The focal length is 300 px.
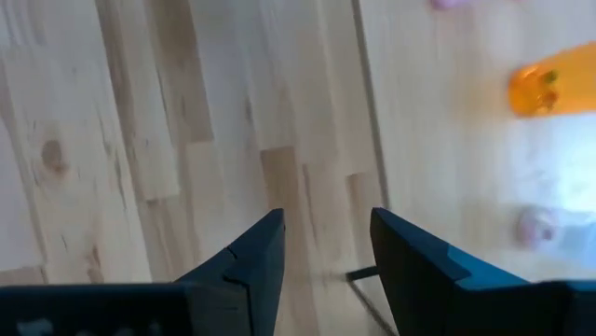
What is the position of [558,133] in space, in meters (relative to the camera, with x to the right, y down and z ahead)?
(0.190, -0.026, 0.225)

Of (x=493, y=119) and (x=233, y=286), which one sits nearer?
(x=233, y=286)

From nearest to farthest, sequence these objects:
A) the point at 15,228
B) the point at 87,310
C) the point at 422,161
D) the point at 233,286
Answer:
the point at 87,310
the point at 233,286
the point at 422,161
the point at 15,228

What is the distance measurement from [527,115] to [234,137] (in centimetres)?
25.8

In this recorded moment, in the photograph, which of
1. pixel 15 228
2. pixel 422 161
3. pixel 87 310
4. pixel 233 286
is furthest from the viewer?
pixel 15 228

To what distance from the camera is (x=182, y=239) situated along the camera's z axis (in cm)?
31.5

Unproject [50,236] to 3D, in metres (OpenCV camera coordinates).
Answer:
(-0.247, 0.066, 0.292)

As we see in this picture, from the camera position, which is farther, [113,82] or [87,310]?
[113,82]

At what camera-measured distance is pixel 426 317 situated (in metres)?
0.070

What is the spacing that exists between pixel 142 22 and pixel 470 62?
0.302 metres

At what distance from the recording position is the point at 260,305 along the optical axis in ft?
0.223

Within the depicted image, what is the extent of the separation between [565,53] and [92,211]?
408mm

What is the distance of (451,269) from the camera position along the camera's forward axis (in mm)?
64

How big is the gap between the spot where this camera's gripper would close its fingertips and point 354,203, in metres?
0.245

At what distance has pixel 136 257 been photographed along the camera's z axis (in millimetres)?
307

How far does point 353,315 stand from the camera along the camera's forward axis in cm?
35.4

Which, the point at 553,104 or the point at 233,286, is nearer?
the point at 233,286

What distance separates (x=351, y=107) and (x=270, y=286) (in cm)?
29.0

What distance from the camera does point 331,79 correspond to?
0.339 metres

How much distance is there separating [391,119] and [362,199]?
0.544ft

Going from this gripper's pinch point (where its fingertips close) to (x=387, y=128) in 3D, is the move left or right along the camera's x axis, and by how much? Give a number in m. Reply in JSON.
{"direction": "right", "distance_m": 0.044}

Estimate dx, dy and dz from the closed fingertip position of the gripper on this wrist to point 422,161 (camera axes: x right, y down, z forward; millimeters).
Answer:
(69, -24, 95)

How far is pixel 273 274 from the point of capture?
0.081m

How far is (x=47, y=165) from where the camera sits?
28.9cm

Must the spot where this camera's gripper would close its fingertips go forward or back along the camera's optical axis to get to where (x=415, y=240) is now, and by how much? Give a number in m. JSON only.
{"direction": "back", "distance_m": 0.030}

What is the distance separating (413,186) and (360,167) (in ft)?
0.478

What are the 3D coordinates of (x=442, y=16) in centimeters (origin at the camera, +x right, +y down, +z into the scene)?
(9.4, -10.3, 20.4)
